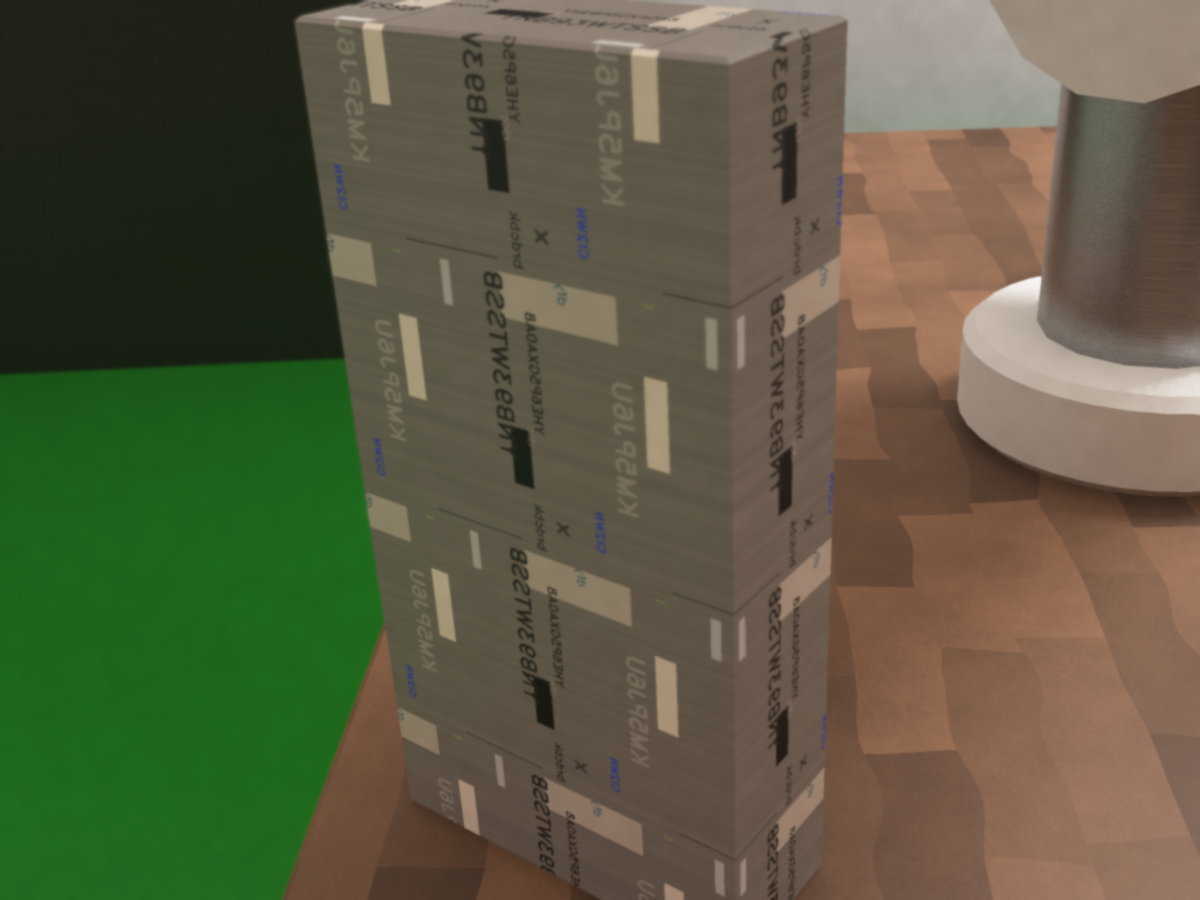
Q: Given 50cm, is the surface at column 659, row 795 nearer the camera than that? Write 1 for yes and 0 for no.
A: 1
Q: Is the box at pixel column 596, row 416 farther from the camera than the surface at column 818, row 701? Write 1 for yes and 0 for no.
A: 0
Q: At what distance from the camera does the surface at column 887, row 497 appear?
A: About 44.1cm.
Q: What depth does the camera see the surface at column 234, row 457 at?
A: About 259.4cm.
